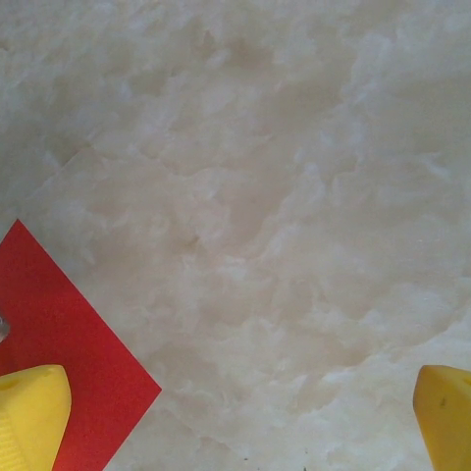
### Checking: how far is the red paper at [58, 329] from my camera right now? Give it in inches. Round it. Digits only.
11

### Which side would I find the red paper on relative to my fingers, left or right?
left

